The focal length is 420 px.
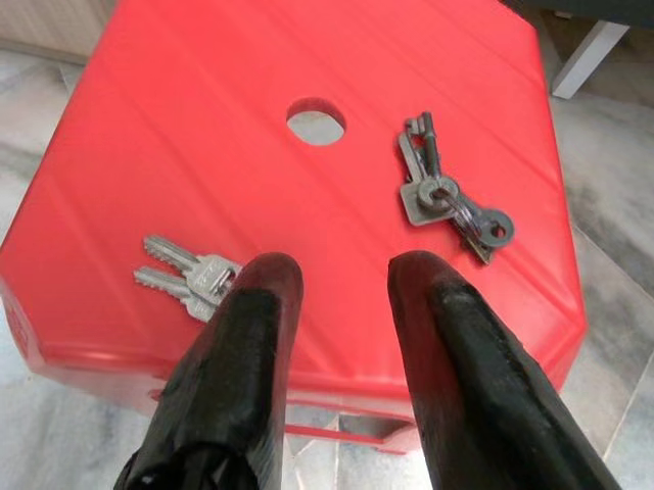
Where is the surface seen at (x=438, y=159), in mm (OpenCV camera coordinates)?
(57, -41, 206)

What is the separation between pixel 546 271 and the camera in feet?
0.63

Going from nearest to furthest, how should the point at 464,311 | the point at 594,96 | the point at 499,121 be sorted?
the point at 464,311
the point at 499,121
the point at 594,96

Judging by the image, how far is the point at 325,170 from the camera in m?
0.21

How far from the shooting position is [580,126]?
83.8 centimetres

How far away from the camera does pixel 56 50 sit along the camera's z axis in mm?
724

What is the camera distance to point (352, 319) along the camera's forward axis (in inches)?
7.03

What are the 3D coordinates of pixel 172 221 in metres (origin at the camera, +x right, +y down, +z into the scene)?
(-0.071, -0.010, 0.193)

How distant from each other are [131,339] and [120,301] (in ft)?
0.06

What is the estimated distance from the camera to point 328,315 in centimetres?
17.9

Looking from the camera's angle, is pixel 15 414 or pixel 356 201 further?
pixel 15 414

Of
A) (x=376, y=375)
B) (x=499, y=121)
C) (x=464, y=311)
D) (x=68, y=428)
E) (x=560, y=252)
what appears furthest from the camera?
(x=68, y=428)

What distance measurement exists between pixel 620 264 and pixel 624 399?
0.23 meters

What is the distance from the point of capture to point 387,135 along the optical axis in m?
0.22

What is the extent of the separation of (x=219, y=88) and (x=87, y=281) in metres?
0.12

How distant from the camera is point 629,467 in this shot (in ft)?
1.89

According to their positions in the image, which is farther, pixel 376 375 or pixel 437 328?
pixel 376 375

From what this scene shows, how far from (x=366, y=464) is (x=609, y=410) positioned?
372mm

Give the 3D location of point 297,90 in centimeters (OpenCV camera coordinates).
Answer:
(-1.5, -8.4, 22.9)

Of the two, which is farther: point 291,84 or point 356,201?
point 291,84

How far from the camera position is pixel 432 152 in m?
0.21

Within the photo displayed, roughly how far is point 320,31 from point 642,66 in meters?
1.00

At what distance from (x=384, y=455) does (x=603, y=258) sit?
50.2 cm
